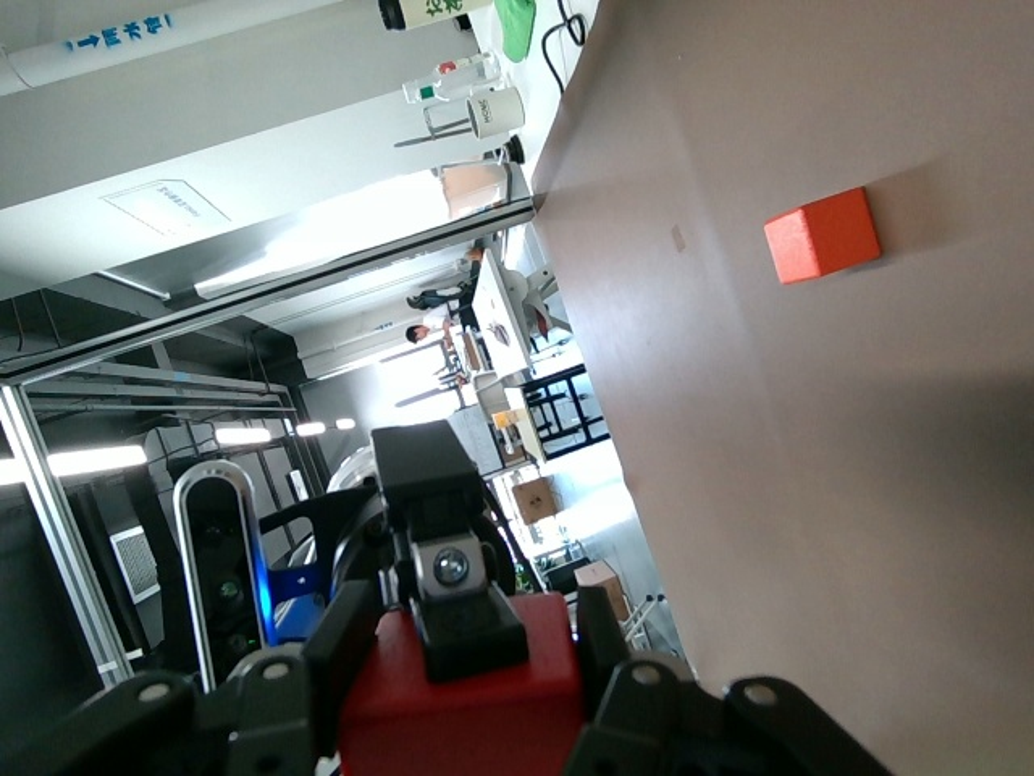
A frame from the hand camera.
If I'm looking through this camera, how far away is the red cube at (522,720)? 0.123 metres
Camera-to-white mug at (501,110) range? 1.266 metres
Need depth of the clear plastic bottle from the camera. 1.347 metres
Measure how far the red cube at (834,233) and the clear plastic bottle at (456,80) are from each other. 1.140 metres
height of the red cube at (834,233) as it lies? 0.053 metres
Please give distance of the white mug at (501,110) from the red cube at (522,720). 1.308 metres
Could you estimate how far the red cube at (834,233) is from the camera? 0.422 metres
